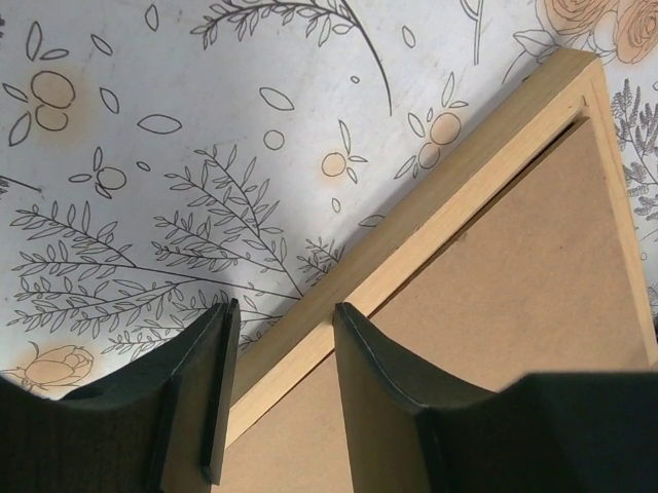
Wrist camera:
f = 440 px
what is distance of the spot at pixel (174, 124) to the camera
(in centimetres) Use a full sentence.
In this image, the depth of the spot at pixel (174, 124) is roughly 11.0 centimeters.
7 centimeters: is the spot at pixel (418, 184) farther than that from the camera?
Yes
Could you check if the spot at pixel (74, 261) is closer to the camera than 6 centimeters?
No
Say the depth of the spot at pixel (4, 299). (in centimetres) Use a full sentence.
The image puts the spot at pixel (4, 299) at a depth of 11.1 centimeters.
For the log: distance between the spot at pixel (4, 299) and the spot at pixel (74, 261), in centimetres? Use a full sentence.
Taking depth into account, the spot at pixel (4, 299) and the spot at pixel (74, 261) are 2.1 centimeters apart.
